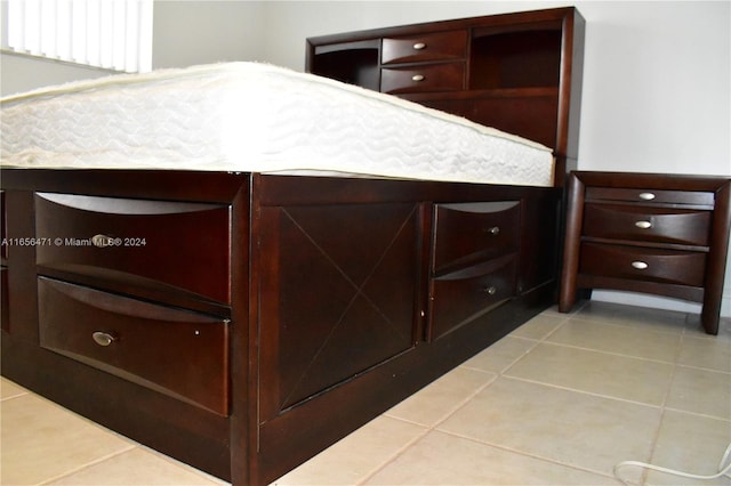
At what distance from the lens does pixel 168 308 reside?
1051 mm

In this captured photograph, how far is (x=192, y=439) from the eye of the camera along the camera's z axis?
106 centimetres

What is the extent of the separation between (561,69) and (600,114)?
352 millimetres

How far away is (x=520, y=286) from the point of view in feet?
7.23

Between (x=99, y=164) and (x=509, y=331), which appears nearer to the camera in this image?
(x=99, y=164)

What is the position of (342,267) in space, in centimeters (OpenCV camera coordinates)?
(-5, 5, 116)

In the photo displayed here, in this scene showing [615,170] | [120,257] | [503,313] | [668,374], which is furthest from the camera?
[615,170]

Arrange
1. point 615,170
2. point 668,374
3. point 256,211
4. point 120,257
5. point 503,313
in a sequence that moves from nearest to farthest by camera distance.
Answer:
point 256,211 → point 120,257 → point 668,374 → point 503,313 → point 615,170

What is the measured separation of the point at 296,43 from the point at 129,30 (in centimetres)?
119

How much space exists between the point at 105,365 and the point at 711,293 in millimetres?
2139

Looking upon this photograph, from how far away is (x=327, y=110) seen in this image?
3.59 feet

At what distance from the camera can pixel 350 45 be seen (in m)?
3.24

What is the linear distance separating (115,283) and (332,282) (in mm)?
436

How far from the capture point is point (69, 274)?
1.25 metres

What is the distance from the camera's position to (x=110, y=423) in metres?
1.21

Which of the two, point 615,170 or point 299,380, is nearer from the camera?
point 299,380

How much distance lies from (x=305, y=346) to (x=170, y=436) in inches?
12.5

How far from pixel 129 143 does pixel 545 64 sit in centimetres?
244

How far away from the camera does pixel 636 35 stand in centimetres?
269

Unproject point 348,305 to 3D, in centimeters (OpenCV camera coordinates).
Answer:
(-3, 13, 119)

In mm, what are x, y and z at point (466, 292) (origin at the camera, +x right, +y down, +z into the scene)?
(300, 148, 1700)

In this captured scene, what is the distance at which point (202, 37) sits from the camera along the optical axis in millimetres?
3482

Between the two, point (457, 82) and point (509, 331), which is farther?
point (457, 82)
